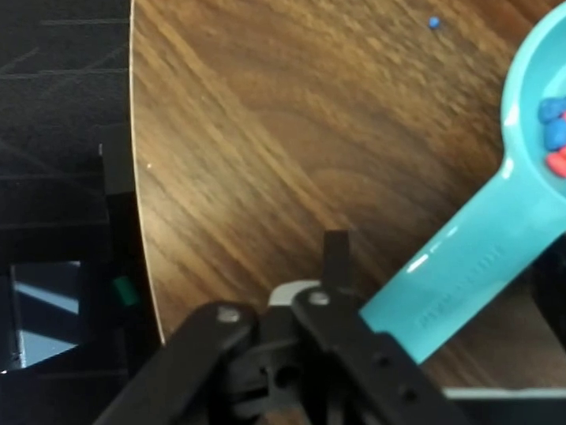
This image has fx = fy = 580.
So which is further, point <35, 0> or the tabletop at <274, 106>? Reply in plain English.
Point <35, 0> sits farther back.
So which is further, point <35, 76> or point <265, 146>? Reply in plain English.
Point <35, 76> sits farther back.
So which is further, point <467, 103> or point <102, 86>? Reply in plain English.
Point <102, 86> sits farther back.
Checking: how far is point <327, 18> from my camera right now? No need to be exact. Reply in plain English.
The camera is 178 mm from point <327, 18>.
the camera and point <413, 89> less than 270 mm apart? Yes or no?
Yes
Give an estimate of the distance between the tabletop at <274, 106> and point <327, 18>. No need to be exact. Reply in plain English.
That's roughly 32 mm.
